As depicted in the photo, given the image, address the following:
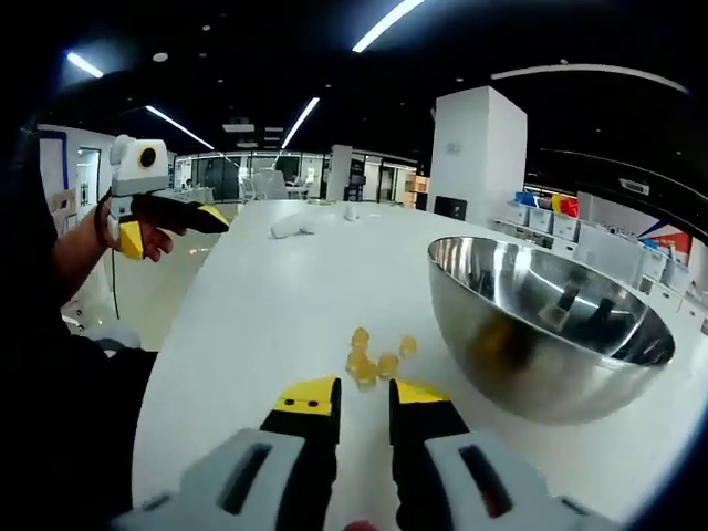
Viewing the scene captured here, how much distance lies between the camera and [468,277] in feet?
0.57

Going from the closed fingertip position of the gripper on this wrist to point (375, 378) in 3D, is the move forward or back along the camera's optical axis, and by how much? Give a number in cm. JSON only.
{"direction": "forward", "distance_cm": 2.2}

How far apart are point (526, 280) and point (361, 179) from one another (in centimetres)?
649.9

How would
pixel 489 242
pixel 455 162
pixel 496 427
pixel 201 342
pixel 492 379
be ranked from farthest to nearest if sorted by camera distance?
1. pixel 455 162
2. pixel 489 242
3. pixel 201 342
4. pixel 496 427
5. pixel 492 379

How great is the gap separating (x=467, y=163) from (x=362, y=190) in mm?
3956

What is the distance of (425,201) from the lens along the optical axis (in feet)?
11.97

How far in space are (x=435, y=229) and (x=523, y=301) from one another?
2.207 feet

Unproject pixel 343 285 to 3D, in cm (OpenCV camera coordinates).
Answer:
(-2.7, 2.5, 29.6)

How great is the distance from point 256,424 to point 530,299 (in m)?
0.23

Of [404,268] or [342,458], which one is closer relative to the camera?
[342,458]

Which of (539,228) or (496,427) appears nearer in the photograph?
(496,427)

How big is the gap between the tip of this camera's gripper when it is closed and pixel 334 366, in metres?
0.05

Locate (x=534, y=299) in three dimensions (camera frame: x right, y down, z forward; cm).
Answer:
(14.9, 2.9, 16.4)

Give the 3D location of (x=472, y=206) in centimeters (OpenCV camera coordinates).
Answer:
(136.9, -76.6, 267.0)

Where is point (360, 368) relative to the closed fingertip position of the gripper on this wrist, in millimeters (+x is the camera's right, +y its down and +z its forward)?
(-15, 19, 30)

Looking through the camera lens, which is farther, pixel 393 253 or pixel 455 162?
pixel 455 162

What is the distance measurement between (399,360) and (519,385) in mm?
111

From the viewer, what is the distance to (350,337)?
195 millimetres

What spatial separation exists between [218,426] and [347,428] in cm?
7.7

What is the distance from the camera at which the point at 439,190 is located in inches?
124.09

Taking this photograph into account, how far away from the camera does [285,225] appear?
0.52 metres

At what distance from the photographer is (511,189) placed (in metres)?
2.71

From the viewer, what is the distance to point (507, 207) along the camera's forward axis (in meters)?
2.34

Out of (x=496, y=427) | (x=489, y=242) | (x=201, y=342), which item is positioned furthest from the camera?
(x=489, y=242)

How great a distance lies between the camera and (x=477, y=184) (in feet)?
8.40

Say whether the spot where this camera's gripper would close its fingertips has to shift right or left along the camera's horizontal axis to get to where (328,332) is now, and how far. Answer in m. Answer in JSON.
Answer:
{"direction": "left", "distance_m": 0.044}

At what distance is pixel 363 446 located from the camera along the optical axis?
0.10m
